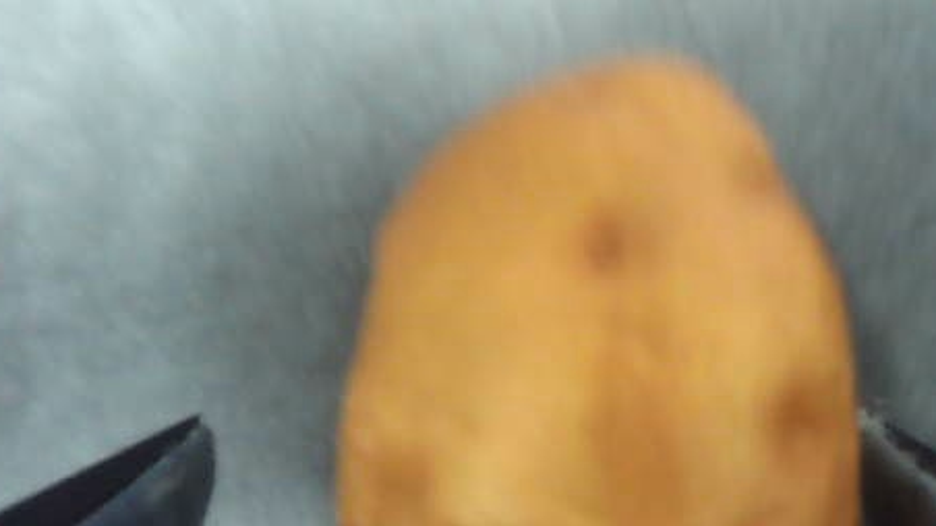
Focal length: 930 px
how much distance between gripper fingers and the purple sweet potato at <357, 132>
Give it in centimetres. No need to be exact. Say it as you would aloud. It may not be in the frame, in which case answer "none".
none
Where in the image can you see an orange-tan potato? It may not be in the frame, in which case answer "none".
<599, 431>
